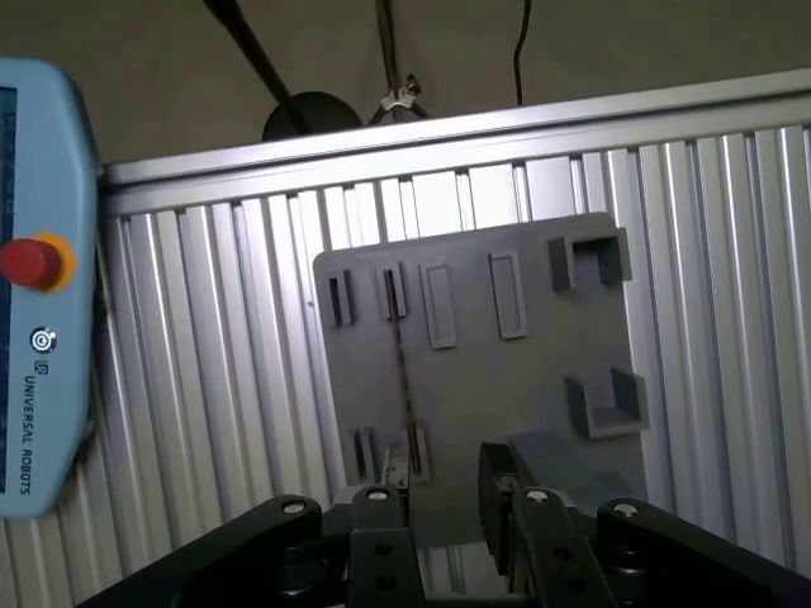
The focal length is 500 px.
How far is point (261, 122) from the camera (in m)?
1.113
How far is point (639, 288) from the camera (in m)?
0.347
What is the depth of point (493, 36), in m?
1.104
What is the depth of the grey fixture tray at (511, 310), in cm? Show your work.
Physical span: about 20.5 cm
Edges: (335, 406), (630, 362)
Span in pixels = sqrt((630 - 335)^2 + (406 - 362)^2) = 298 px
Distance = focal length * physical span / span in pixels = 500 * 20.5 / 298 = 34.4 cm
